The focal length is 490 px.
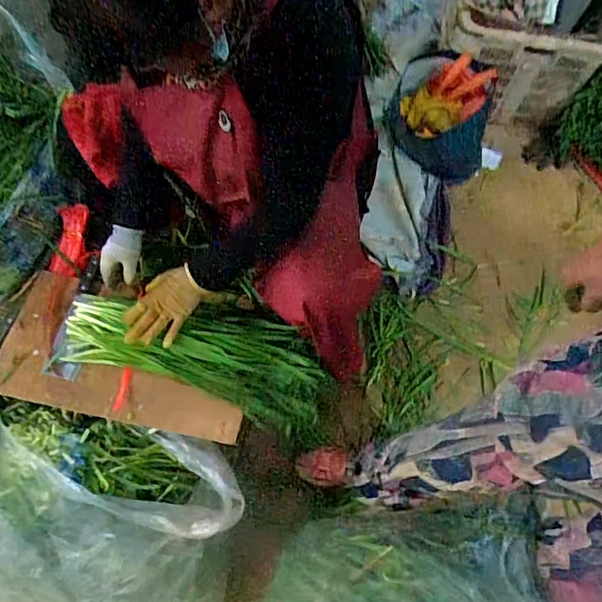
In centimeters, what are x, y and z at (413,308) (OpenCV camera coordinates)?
(32.8, 2.1, 142.4)

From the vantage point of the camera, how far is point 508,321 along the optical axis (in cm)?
147.9

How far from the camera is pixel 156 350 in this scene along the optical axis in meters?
0.910

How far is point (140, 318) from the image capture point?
880 millimetres

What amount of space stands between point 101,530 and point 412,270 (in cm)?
101.8

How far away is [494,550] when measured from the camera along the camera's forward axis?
2.073ft

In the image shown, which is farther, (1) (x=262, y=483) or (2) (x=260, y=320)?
(1) (x=262, y=483)

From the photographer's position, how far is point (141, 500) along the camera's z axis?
899 mm

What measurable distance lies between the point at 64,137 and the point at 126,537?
0.768 meters

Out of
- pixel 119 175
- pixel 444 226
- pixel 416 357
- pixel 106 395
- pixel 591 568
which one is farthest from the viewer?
pixel 444 226

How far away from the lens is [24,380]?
0.938 metres

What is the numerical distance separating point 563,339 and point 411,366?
0.498 m

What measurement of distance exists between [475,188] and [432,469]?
1.071 metres

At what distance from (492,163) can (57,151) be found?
4.376 ft

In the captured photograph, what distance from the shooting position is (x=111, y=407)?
3.067ft

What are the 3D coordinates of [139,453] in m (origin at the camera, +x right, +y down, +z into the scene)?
(-0.315, 0.297, 0.955)

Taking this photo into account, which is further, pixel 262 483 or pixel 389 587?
pixel 262 483

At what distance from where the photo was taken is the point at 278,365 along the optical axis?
3.102 ft

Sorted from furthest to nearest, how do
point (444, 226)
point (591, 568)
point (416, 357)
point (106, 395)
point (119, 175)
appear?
point (444, 226) → point (416, 357) → point (119, 175) → point (106, 395) → point (591, 568)

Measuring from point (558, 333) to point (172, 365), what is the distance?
1.152m

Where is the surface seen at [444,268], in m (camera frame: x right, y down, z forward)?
(0.444, -0.100, 1.511)

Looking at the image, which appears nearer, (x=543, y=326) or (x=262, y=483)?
(x=262, y=483)

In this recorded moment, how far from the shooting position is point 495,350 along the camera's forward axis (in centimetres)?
143.5
